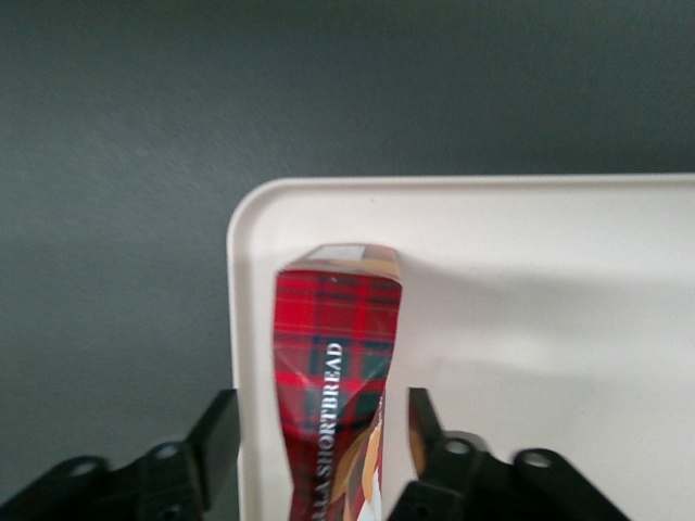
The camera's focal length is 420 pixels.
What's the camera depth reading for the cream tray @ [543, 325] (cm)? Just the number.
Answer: 22.6
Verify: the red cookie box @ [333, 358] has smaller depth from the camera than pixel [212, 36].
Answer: Yes
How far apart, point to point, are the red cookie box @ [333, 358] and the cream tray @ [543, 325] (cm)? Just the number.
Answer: 14.9
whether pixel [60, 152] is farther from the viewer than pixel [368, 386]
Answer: Yes
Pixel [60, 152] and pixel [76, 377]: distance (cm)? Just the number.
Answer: 12.7
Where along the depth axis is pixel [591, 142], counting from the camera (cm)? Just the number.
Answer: 22.0
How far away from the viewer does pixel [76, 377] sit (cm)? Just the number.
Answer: 24.2
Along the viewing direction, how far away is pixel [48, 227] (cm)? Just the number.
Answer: 23.4
